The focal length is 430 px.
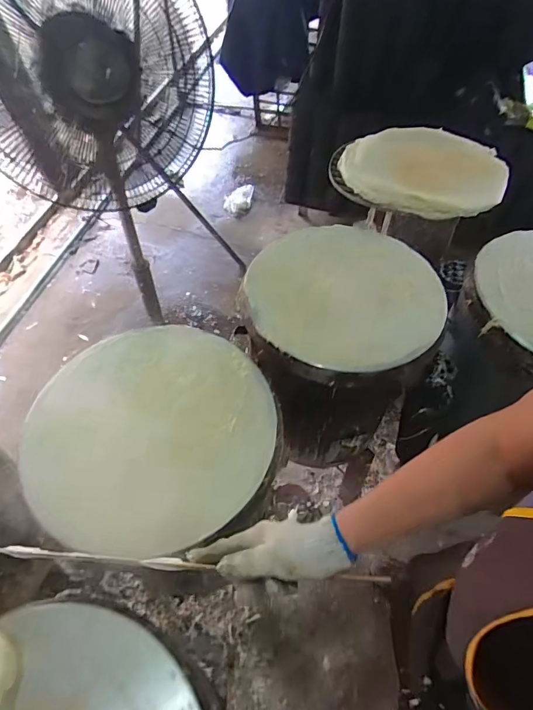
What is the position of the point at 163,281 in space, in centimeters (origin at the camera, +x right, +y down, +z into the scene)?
(-49.5, -35.7, 209.4)

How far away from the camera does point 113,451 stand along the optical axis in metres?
0.640

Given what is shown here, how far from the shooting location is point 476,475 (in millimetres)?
439

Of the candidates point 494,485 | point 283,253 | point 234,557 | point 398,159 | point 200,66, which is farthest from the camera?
point 398,159

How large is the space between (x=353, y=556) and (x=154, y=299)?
3.751 ft

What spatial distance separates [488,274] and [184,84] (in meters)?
0.841

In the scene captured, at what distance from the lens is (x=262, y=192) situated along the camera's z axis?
2652 millimetres

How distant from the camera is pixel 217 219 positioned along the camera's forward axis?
237.2 centimetres

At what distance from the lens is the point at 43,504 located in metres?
0.616

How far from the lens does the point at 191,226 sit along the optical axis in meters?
2.344

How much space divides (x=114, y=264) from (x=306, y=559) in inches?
82.87

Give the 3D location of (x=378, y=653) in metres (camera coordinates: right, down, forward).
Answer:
(0.305, 0.815, 1.183)

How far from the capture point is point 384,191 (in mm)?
1036

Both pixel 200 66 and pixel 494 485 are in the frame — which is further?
pixel 200 66

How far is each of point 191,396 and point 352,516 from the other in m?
0.346

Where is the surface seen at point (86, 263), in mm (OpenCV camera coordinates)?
(-917, -468, 2207)

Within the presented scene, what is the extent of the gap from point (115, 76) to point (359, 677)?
59.90 inches

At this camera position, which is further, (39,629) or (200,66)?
(200,66)

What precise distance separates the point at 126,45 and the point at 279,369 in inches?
28.40

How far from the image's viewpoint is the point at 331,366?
763 mm

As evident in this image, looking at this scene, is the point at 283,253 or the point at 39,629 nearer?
the point at 39,629

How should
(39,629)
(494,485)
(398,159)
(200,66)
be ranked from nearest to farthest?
1. (494,485)
2. (39,629)
3. (200,66)
4. (398,159)

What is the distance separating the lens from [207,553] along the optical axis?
0.507 metres
